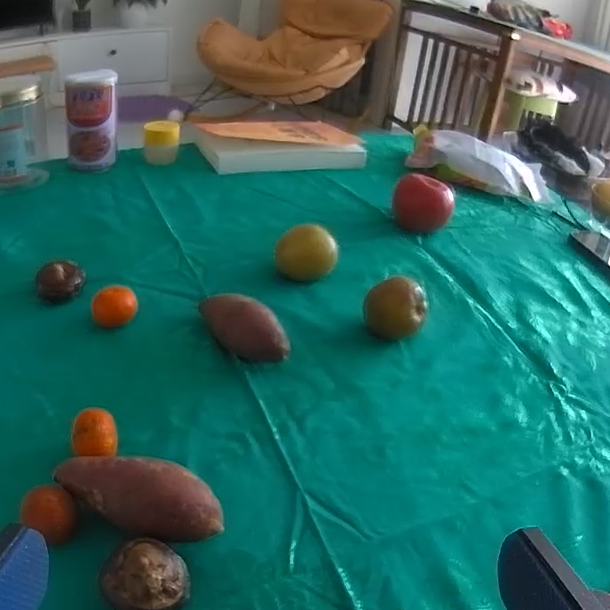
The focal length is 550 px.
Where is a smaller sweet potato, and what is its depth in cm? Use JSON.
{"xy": [243, 328], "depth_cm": 37.2}
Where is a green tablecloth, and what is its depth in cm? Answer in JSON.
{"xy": [499, 426], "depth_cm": 36.4}
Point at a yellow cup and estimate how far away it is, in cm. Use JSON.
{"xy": [162, 142], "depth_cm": 63.9}
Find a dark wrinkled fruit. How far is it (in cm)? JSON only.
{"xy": [144, 579], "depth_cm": 23.3}
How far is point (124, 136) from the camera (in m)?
2.218
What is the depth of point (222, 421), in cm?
34.6
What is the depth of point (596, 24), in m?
2.492
